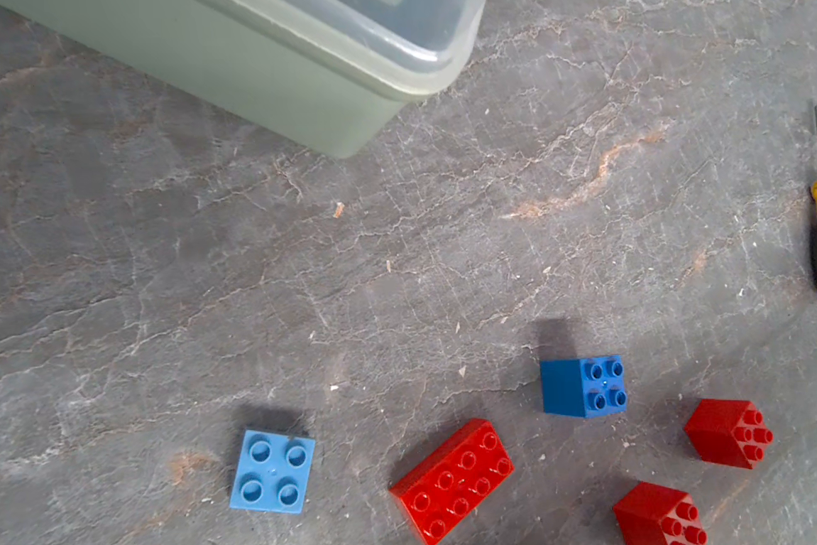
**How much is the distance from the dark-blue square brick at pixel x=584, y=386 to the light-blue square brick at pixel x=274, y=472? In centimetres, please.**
approx 17.4 centimetres

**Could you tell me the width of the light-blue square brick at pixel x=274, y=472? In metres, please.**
Around 0.032 metres, I'd say.

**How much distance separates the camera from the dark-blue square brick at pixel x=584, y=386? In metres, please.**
That's 0.276 metres.

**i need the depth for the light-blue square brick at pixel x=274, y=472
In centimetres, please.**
21.7 centimetres from the camera.

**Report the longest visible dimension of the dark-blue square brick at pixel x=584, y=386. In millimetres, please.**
It's 49 millimetres long.

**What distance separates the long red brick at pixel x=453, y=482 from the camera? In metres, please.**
Its depth is about 0.254 metres.

